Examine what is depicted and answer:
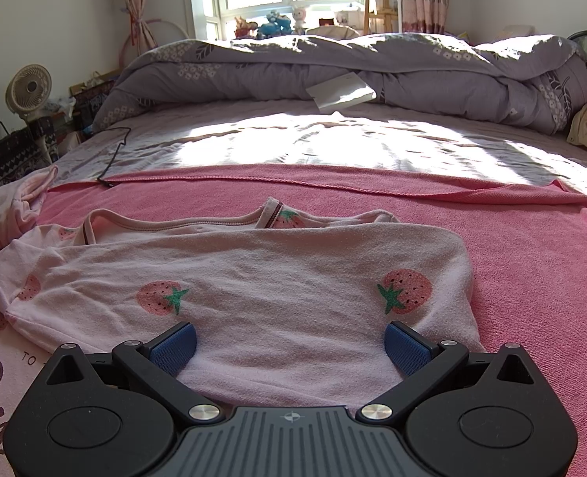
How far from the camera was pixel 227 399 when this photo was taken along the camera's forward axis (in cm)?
10.6

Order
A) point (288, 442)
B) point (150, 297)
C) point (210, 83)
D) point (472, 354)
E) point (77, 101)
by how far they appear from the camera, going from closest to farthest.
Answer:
point (288, 442) → point (472, 354) → point (150, 297) → point (210, 83) → point (77, 101)

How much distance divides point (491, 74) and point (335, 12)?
6.040 ft

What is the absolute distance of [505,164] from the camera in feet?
1.27

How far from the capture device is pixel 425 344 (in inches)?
3.70

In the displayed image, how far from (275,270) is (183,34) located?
8.372 feet

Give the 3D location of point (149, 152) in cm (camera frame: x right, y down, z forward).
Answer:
(-25.8, -15.8, 46.7)

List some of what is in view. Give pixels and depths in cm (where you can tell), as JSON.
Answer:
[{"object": "white paper", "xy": [341, 90], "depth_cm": 63.0}, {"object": "pink towel", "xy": [522, 269], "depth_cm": 18.1}, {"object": "black cable", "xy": [112, 158]}, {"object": "fan", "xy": [29, 90]}, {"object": "grey floral duvet", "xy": [364, 64], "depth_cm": 67.8}]

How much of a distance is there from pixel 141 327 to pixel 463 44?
97.6 centimetres

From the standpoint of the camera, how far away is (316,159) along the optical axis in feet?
1.22

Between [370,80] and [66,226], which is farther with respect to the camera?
[370,80]

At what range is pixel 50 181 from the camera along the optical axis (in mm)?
354

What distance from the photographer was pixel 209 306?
0.16 meters

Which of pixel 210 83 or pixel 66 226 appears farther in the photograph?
pixel 210 83

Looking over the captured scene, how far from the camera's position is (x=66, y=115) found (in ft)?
4.24

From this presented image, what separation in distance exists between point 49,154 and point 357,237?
175.7cm

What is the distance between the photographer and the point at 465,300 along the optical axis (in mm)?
141

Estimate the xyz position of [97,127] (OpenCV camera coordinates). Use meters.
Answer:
(-0.688, -0.407, 0.818)
